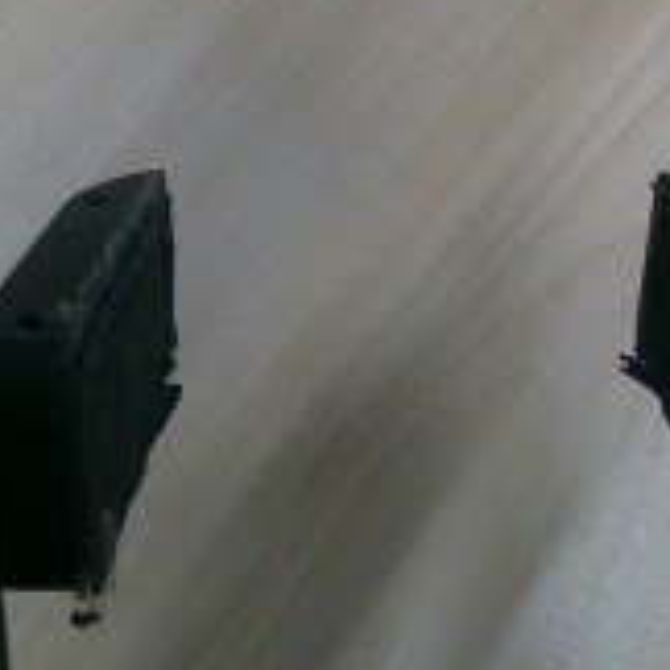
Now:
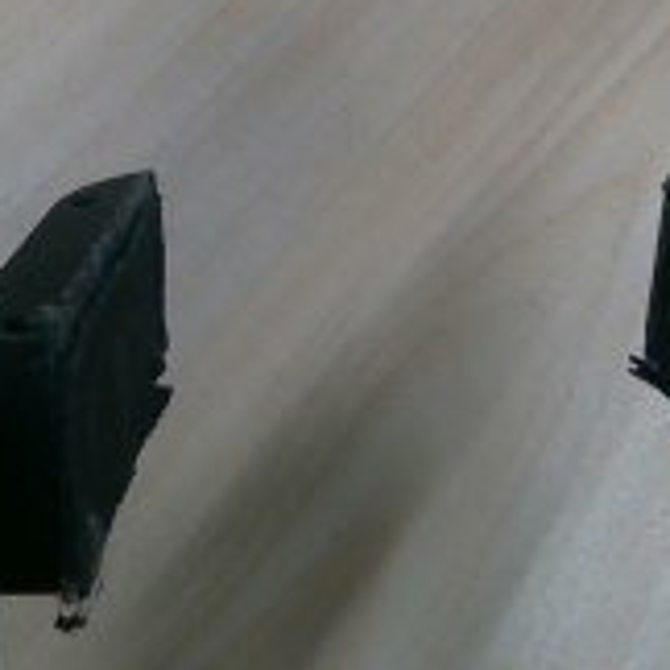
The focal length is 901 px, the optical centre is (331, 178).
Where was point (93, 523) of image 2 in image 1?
on the gripper
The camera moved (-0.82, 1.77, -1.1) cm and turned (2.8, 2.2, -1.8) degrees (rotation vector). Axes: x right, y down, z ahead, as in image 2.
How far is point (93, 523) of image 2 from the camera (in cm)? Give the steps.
Match in image 1: it moves with the camera, so can't triangulate
Depth by eye ≈ 7.2 cm
